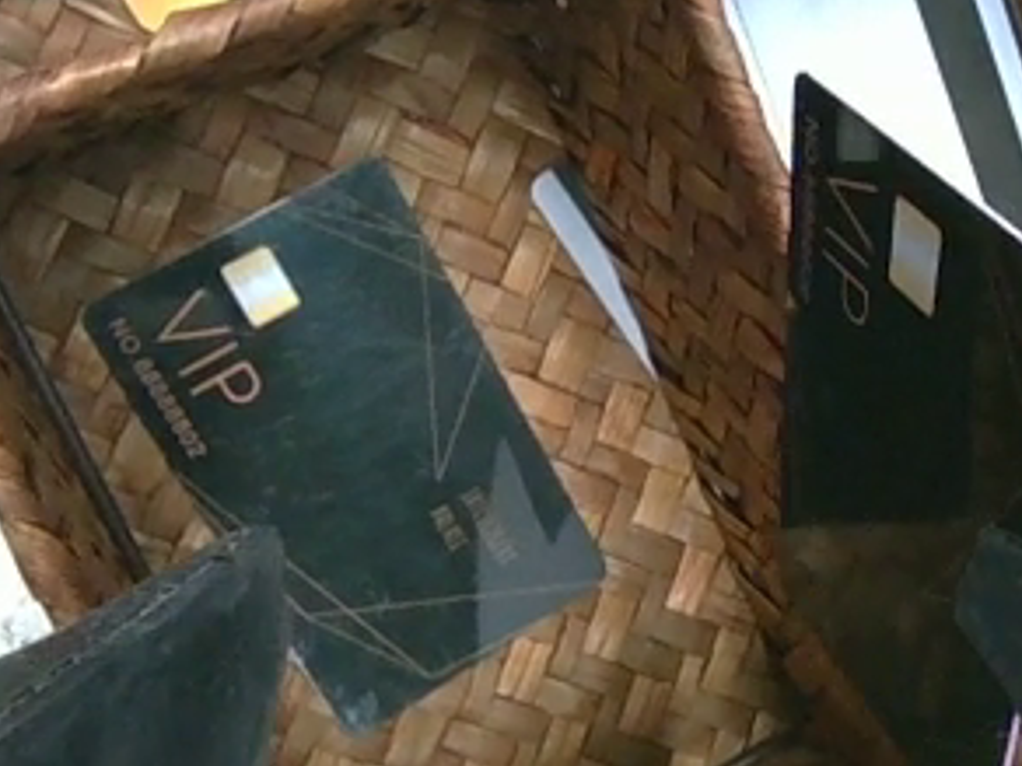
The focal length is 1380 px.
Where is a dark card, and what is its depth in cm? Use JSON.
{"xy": [302, 358], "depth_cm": 22.6}
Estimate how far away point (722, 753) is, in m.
0.264
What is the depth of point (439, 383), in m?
0.235
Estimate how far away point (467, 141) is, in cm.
23.4
